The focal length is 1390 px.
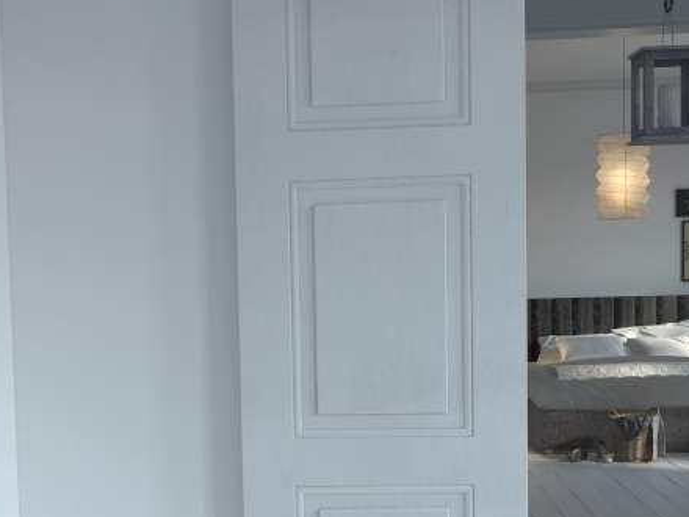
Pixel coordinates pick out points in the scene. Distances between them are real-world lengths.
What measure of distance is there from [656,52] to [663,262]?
7.10 m

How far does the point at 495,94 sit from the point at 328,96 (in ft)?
1.25

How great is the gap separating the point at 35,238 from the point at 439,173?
3.23ft

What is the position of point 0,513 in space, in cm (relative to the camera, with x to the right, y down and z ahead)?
(-81, 60, 319)

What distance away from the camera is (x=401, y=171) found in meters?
3.27

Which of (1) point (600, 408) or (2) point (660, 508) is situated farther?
(1) point (600, 408)

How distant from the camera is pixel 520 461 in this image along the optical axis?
3255 millimetres

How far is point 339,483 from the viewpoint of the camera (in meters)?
3.27

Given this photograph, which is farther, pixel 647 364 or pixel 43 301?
pixel 647 364

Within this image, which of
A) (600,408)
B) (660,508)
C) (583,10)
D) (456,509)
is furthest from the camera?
(600,408)

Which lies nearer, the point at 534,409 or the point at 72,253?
the point at 72,253

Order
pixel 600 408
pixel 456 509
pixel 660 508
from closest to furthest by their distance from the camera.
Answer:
1. pixel 456 509
2. pixel 660 508
3. pixel 600 408

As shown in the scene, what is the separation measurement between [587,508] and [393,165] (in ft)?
15.2

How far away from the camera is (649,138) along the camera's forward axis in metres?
5.00

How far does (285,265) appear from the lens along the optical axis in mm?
3276

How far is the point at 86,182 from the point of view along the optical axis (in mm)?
3365

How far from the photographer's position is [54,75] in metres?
3.37

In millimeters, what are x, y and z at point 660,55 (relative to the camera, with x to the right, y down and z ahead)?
(1076, -688, 5016)

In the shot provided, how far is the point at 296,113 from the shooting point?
3.29 metres

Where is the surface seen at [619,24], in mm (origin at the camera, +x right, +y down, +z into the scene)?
(1185, -1007, 6343)

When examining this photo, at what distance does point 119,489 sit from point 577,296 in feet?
29.2

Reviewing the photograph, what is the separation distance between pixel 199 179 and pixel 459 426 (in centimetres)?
85

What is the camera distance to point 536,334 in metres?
11.8
